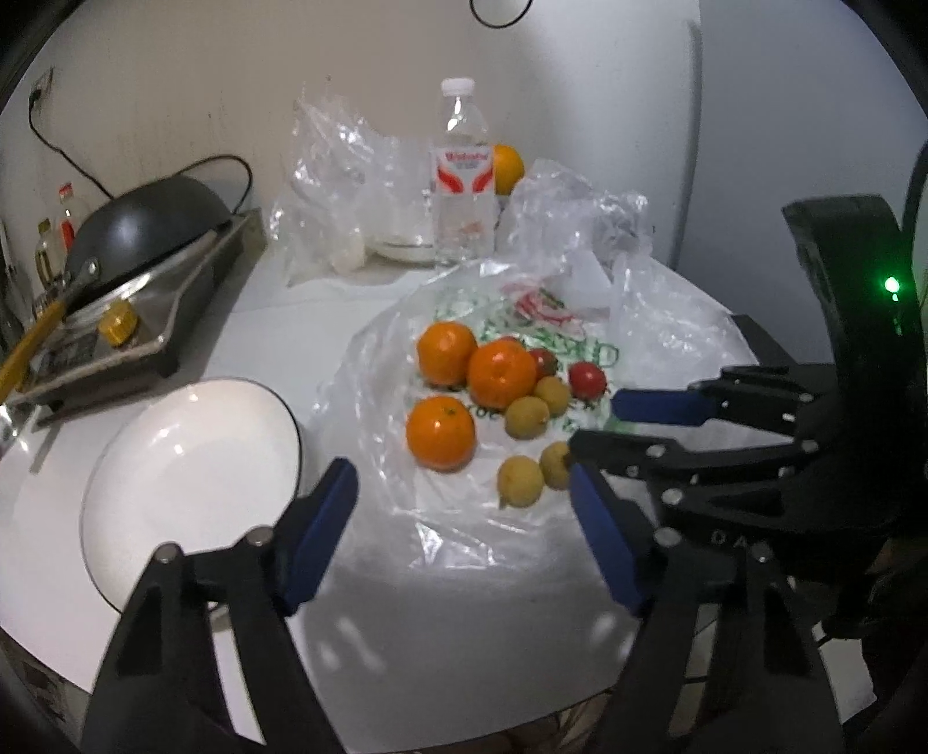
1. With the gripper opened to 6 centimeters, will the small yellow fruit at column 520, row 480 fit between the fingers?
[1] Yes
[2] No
[1] Yes
